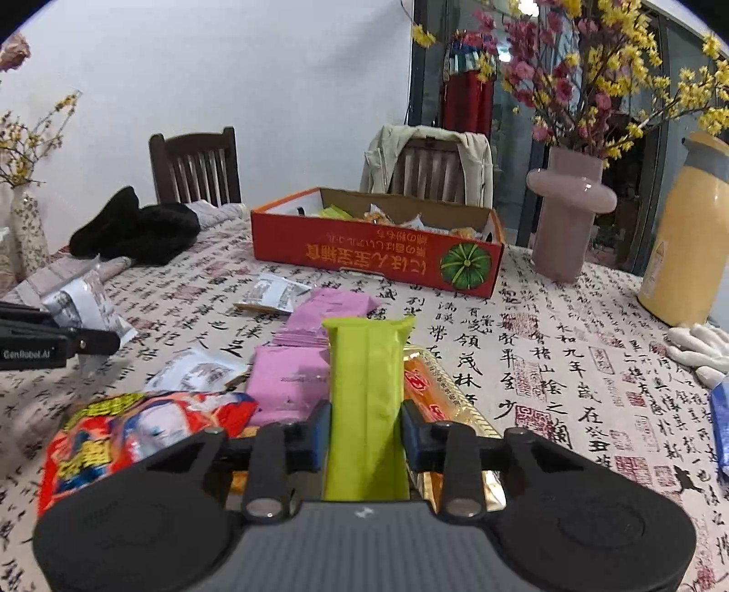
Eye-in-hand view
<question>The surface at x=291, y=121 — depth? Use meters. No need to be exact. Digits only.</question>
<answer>1.45</answer>
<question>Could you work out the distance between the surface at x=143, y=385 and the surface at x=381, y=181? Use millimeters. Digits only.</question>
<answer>1198</answer>
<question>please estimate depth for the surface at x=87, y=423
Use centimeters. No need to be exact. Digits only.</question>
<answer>15</answer>
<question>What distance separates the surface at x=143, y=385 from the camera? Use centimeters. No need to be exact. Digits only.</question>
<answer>23</answer>
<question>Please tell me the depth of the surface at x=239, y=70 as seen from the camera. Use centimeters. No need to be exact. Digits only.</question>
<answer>96</answer>
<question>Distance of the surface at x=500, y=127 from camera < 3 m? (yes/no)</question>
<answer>Yes</answer>
